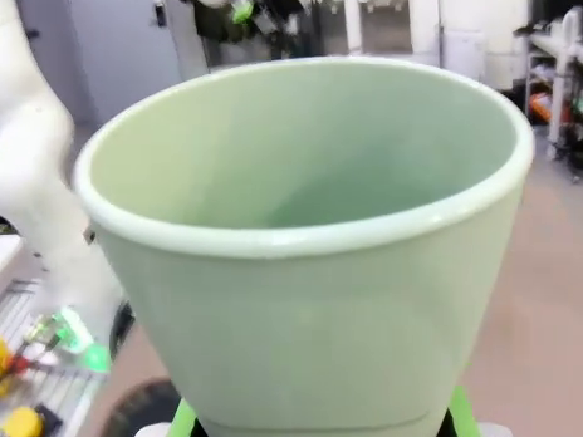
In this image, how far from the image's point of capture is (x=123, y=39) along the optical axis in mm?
3536

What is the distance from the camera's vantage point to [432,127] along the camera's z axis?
102 mm

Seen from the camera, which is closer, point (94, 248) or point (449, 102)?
point (449, 102)

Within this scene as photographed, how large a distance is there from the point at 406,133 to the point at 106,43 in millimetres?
4125

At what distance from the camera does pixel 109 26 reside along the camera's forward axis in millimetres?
3481

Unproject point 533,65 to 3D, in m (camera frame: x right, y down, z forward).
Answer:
(1.715, -1.137, 2.829)

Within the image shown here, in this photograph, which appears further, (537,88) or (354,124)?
(537,88)

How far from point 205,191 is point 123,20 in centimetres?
398.3

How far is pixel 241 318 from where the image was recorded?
59mm

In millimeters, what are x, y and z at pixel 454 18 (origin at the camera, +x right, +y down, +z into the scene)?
(1358, -1739, 3460)

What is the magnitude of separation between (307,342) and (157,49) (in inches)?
155.66

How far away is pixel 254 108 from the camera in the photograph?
0.115 meters

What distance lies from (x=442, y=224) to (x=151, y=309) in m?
0.044

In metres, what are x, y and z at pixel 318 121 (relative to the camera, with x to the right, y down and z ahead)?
(0.007, -0.026, 0.118)

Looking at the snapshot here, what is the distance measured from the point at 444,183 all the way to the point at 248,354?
0.064m

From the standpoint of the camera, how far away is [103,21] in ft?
11.348

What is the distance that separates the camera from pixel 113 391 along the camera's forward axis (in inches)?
17.57

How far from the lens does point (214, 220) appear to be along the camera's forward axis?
4.68 inches

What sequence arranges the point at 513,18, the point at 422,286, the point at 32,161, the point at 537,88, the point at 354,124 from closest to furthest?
the point at 422,286, the point at 354,124, the point at 32,161, the point at 537,88, the point at 513,18

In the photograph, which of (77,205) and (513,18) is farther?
(513,18)

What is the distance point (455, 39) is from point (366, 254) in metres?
3.873

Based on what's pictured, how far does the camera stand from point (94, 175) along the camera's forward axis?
0.075 meters

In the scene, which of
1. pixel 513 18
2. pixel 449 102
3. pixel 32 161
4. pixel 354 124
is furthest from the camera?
pixel 513 18
